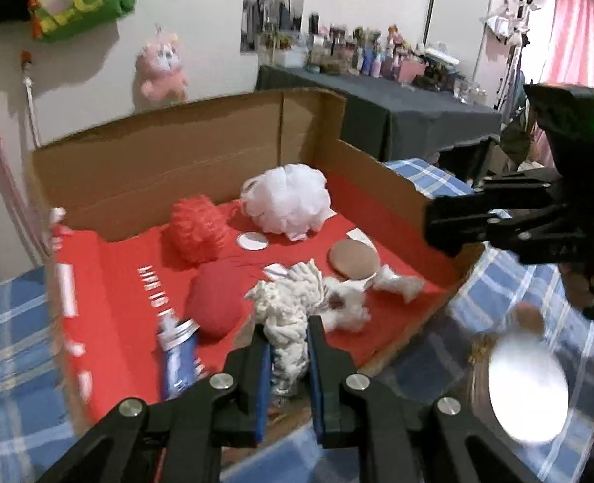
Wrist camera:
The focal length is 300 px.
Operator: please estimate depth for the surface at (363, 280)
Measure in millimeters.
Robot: 302
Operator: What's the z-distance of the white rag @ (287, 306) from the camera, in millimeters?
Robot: 110
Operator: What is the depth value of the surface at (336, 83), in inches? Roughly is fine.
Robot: 37
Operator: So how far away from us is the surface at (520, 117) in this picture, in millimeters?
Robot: 1567
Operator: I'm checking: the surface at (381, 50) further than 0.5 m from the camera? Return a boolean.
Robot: true
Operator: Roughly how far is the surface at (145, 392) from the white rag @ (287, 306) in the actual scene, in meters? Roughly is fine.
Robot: 0.15
